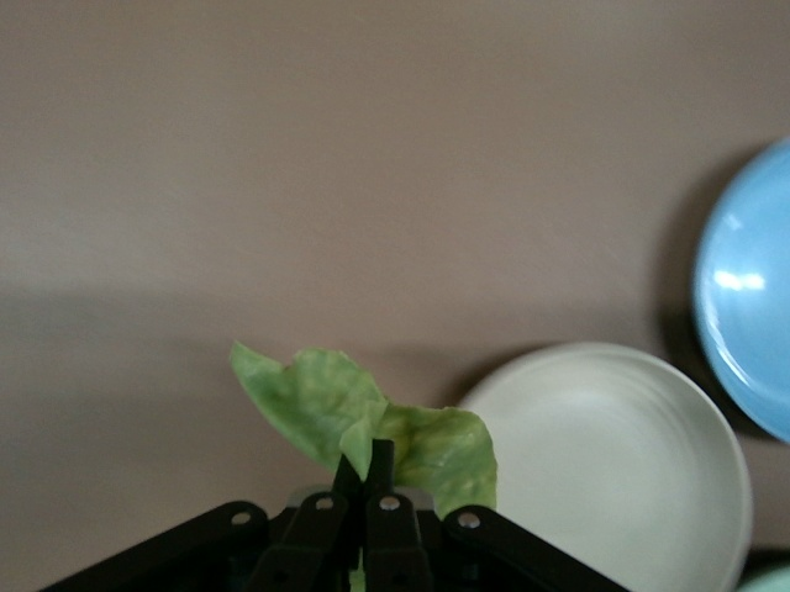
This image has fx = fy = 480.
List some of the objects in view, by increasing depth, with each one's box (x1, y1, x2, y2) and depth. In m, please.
1. white plate: [463, 344, 752, 592], 0.296 m
2. blue plate: [694, 138, 790, 443], 0.300 m

